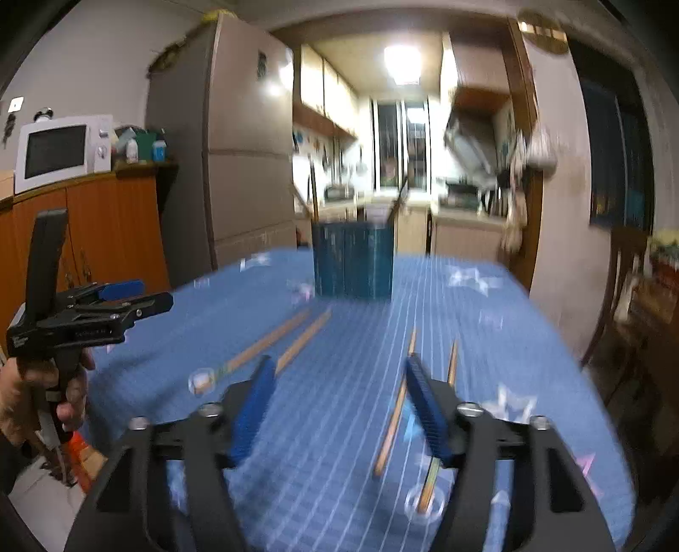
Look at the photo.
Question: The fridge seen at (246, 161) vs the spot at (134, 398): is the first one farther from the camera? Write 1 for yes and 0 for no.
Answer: 1

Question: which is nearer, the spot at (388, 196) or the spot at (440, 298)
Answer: Looks like the spot at (440, 298).

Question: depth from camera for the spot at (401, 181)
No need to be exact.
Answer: 331 cm.

